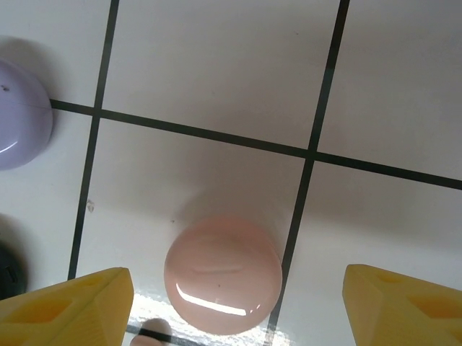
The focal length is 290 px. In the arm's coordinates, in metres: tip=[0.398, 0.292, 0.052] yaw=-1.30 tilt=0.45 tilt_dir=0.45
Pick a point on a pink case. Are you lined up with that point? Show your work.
Pink case: at (222, 275)
Spot straight below the gripper: (240, 263)
Offset right in the image ≈ -0.007 m
Offset up in the image ≈ -0.005 m
Image right, in the arm's axes = (cos(yaw), sin(yaw)) = (cos(-1.30), sin(-1.30)) = (0.267, -0.964)
Image up, in the arm's axes = (-sin(yaw), cos(yaw)) = (0.964, 0.267)
Move = offset right · image right + offset up · image up = -0.007 · (0.267, -0.964) + (-0.005) · (0.964, 0.267) = (-0.007, 0.005) m
Goal = tip + move = (0.398, 0.292) + (-0.007, 0.005) = (0.391, 0.297) m
Distance to move = √((-0.007)² + 0.005²) = 0.009 m
Lined up (within 0.02 m)? 0.009 < 0.02, so yes
